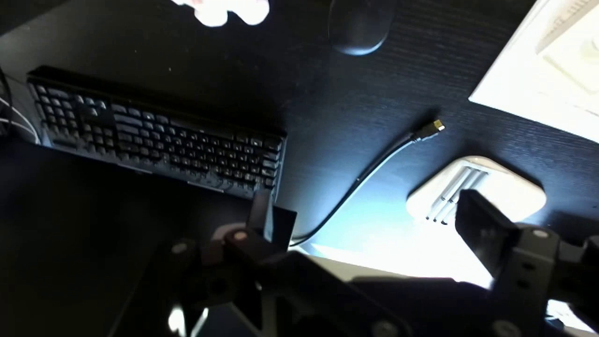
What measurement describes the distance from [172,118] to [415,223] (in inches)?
19.11

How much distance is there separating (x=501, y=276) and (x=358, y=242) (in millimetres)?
684

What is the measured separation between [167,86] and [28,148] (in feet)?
1.050

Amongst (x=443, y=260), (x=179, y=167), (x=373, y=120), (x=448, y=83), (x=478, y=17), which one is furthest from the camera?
(x=443, y=260)

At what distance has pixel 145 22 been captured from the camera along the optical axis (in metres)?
0.468

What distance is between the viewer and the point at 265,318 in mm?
100

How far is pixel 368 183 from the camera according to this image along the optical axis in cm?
61.7

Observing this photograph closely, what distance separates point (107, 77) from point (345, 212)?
483 millimetres

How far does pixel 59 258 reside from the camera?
1.538 feet

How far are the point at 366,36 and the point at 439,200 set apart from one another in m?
0.323

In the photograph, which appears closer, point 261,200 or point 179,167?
point 261,200

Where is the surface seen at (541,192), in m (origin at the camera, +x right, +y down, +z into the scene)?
(0.378, 0.036, 0.542)

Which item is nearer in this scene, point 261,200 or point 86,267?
point 261,200

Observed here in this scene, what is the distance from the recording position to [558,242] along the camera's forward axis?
0.376 feet

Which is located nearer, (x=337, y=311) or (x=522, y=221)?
(x=337, y=311)

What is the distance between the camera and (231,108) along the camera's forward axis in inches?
21.63

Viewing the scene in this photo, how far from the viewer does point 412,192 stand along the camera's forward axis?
61.4cm

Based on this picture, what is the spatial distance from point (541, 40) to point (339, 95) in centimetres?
24.7

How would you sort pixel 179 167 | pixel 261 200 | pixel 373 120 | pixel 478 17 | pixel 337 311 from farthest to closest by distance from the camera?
pixel 179 167
pixel 373 120
pixel 478 17
pixel 261 200
pixel 337 311

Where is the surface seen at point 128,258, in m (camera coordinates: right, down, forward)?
(-0.243, 0.125, 0.484)

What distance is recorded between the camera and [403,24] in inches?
16.12

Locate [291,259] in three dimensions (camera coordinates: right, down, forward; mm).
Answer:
(-3, 25, 96)

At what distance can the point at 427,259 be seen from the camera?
756mm
